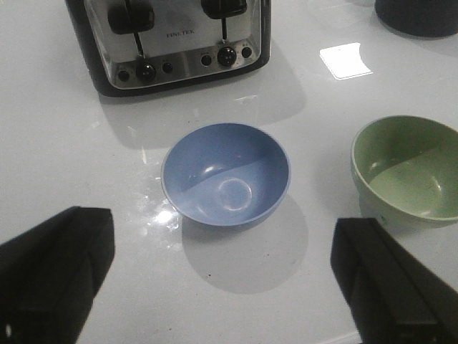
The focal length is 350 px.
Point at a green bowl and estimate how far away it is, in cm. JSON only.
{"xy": [404, 155], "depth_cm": 41.4}
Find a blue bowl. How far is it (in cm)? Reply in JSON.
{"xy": [226, 171], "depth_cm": 42.8}
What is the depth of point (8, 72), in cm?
58.0
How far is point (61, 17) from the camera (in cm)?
68.3
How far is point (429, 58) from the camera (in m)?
0.557
